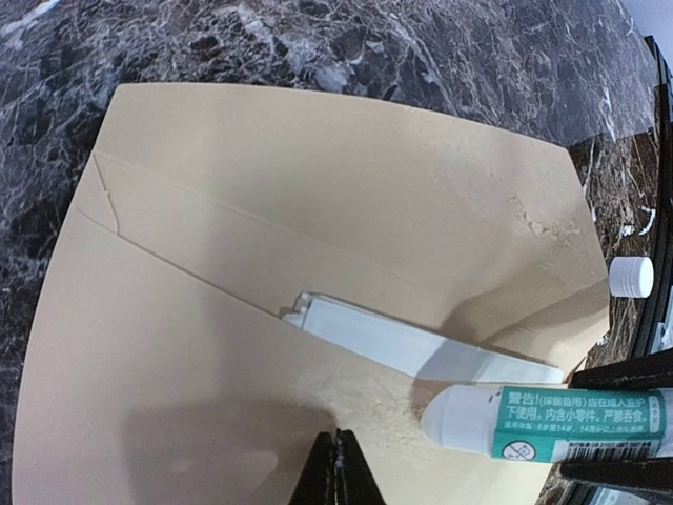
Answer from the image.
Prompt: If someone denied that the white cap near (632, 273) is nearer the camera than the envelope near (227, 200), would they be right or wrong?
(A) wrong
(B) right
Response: (B)

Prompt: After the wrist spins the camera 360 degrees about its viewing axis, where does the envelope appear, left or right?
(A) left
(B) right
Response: (A)

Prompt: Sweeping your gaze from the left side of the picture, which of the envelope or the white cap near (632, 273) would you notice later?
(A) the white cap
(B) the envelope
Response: (A)

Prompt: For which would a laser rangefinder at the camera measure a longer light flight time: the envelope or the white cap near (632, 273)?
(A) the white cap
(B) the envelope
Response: (A)

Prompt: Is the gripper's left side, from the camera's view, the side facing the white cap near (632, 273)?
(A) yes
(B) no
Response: (B)

